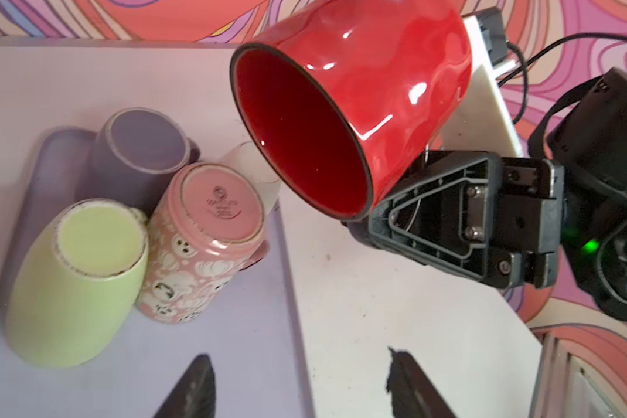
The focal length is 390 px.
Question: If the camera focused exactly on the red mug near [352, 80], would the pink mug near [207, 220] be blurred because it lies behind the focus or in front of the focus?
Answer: behind the focus

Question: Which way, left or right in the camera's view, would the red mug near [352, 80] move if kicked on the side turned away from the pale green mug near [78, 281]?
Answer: left

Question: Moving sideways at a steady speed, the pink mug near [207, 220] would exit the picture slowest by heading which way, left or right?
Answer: right

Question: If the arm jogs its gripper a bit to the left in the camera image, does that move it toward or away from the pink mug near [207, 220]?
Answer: toward

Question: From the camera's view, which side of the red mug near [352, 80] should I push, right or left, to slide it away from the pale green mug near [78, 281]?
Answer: left

